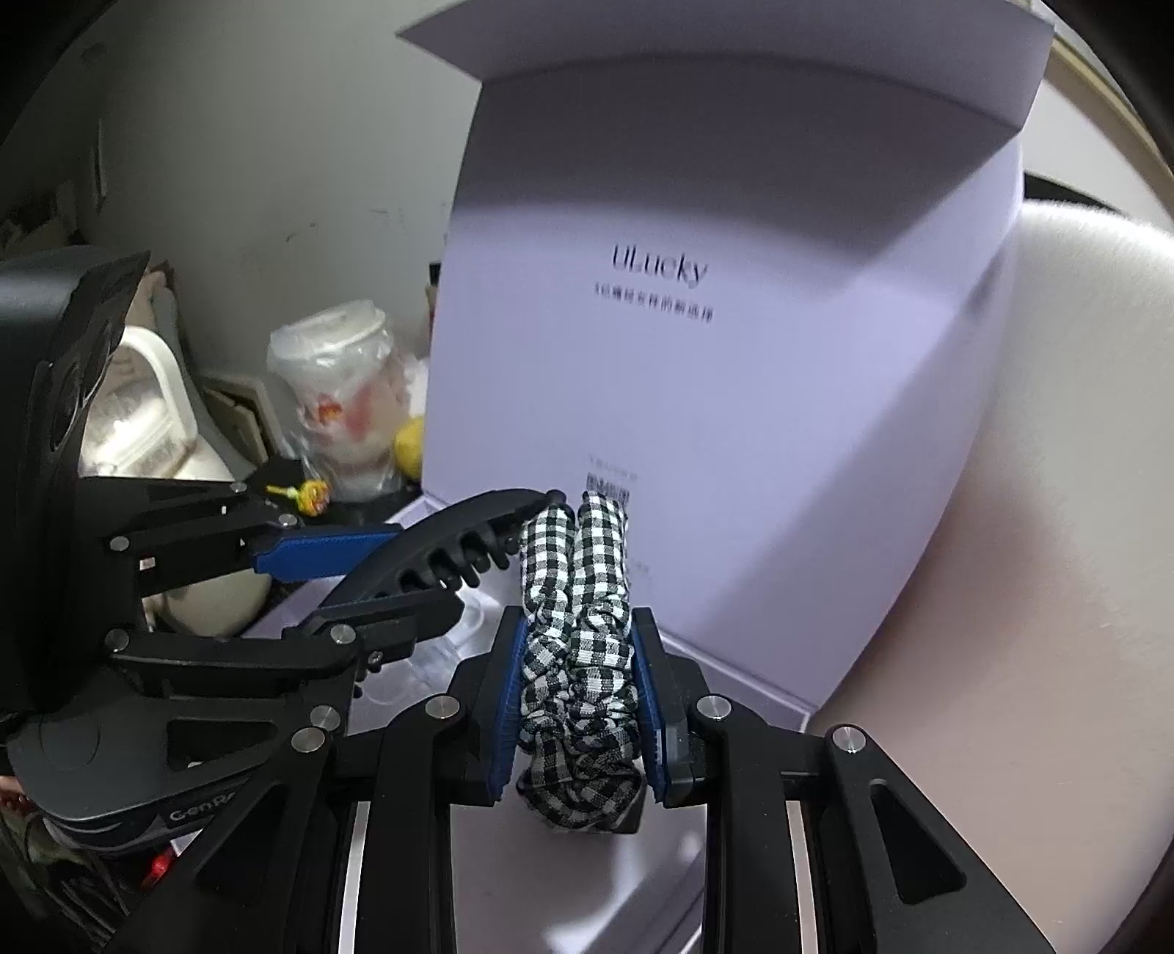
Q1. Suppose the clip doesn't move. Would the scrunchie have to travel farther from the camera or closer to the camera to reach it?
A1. Farther.

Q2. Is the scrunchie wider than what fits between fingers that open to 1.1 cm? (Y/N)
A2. Y.

